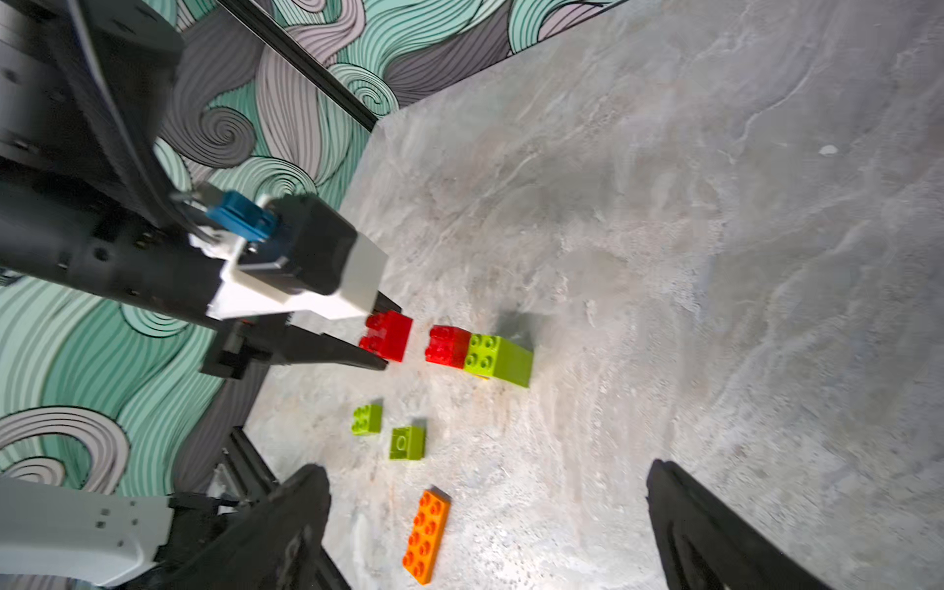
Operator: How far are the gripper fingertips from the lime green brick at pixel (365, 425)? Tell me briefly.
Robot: Around 35.0 centimeters to the lime green brick at pixel (365, 425).
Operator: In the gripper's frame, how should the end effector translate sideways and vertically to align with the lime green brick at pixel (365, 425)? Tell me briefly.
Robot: You'd move 14.2 centimeters to the left and 22.5 centimeters down.
